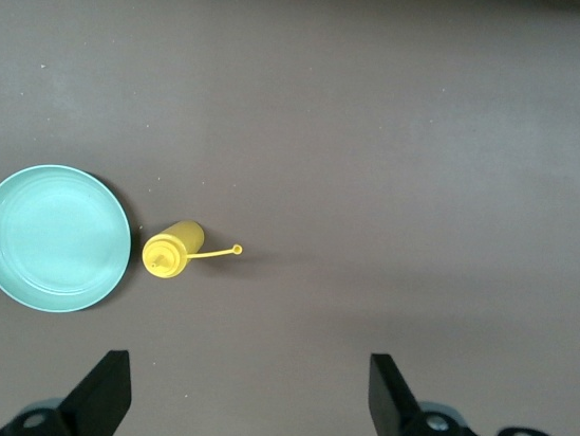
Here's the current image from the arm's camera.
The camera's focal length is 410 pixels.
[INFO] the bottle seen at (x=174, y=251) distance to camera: 0.42m
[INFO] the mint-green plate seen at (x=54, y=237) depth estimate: 0.55m
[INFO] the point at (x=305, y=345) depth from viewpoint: 0.60m
